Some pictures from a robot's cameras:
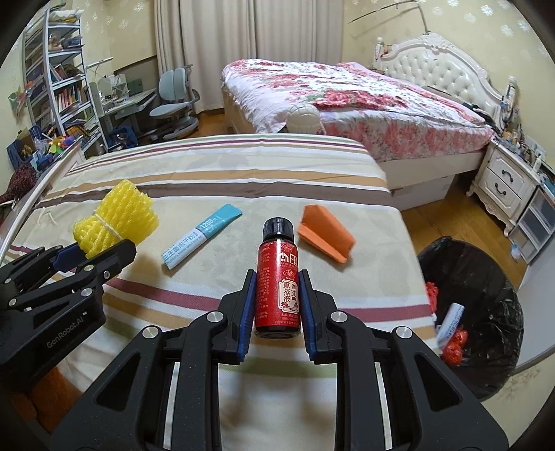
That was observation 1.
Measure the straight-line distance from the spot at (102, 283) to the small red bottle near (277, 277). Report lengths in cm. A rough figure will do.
11 centimetres
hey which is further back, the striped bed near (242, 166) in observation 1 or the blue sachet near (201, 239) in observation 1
the striped bed
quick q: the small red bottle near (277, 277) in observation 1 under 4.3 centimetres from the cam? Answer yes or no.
no
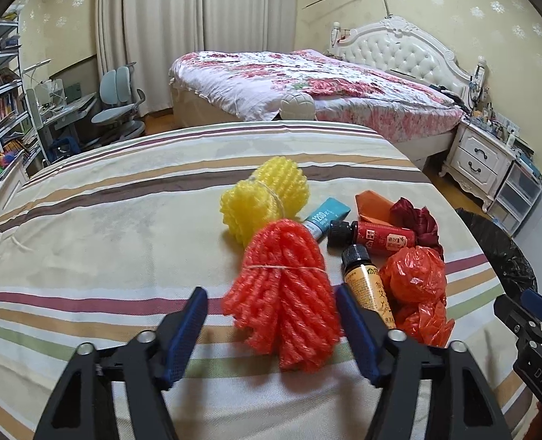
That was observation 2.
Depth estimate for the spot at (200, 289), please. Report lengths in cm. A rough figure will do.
11 centimetres
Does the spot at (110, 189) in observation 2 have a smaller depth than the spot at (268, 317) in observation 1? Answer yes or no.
no
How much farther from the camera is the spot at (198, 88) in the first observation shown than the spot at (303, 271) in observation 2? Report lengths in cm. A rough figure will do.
206 centimetres
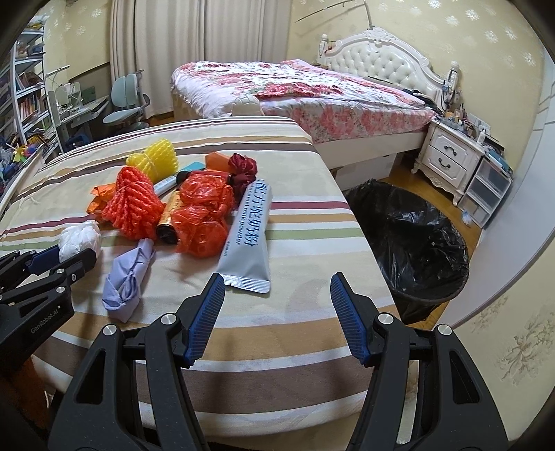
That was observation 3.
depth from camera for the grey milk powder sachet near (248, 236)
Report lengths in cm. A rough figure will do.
16 centimetres
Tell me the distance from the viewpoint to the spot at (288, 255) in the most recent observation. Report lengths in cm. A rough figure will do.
18 centimetres
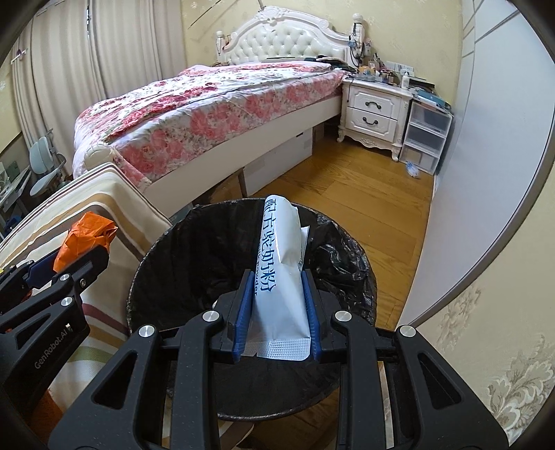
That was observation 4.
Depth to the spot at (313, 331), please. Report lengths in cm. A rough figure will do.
8 centimetres
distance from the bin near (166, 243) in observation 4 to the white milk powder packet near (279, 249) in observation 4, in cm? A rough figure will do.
21 centimetres
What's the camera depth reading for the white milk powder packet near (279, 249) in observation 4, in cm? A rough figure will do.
11 centimetres
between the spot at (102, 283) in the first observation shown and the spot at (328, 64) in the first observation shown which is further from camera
the spot at (328, 64) in the first observation shown
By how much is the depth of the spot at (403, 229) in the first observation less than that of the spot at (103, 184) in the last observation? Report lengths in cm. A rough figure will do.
4 centimetres
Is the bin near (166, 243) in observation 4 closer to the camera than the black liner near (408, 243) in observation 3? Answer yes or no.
yes
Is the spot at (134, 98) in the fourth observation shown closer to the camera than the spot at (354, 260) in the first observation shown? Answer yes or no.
no
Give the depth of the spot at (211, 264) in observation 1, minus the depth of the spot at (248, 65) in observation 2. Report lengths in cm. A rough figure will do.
-88 centimetres
